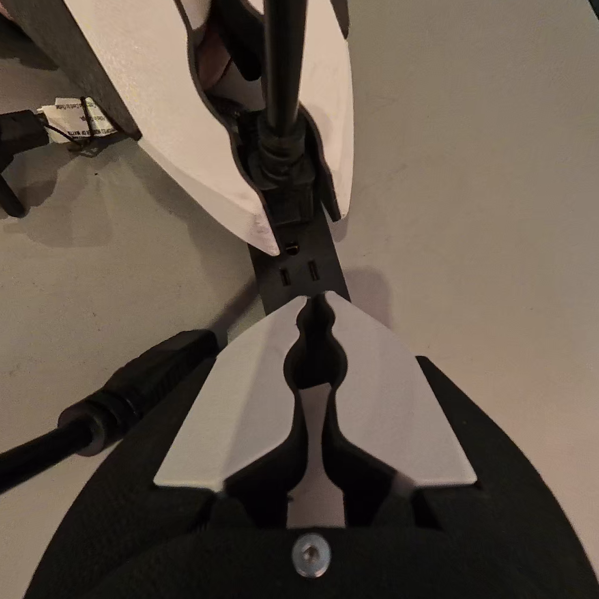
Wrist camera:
The distance from the black plug at (285,174) to the black power strip at (298,264) is 4.0 centimetres.
When the white tag at (70,119) and the black power strip at (298,264) are compared by camera distance, the farther is the white tag.
The camera is separated from the black plug at (285,174) by 11.8 centimetres.
The image puts point (597,185) at a depth of 18.3 centimetres.
